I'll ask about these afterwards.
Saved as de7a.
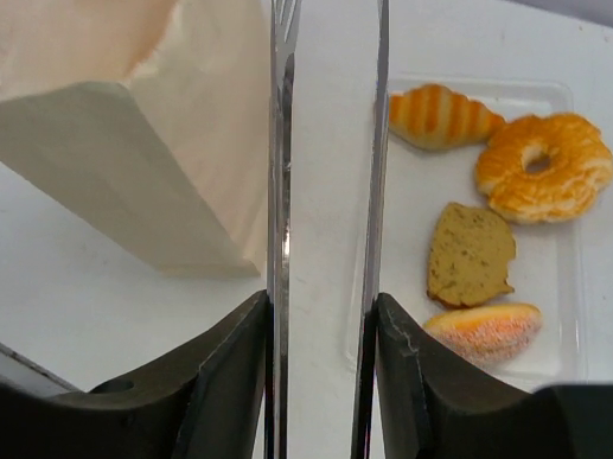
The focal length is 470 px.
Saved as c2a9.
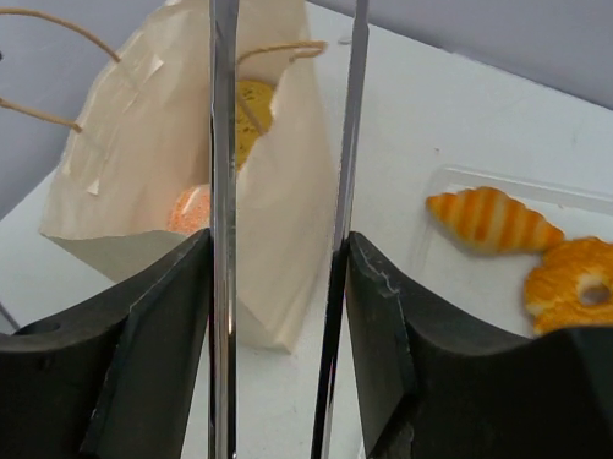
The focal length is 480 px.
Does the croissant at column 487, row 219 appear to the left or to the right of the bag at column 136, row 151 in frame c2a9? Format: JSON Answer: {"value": "right"}
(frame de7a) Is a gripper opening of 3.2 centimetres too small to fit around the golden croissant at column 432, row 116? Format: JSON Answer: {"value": true}
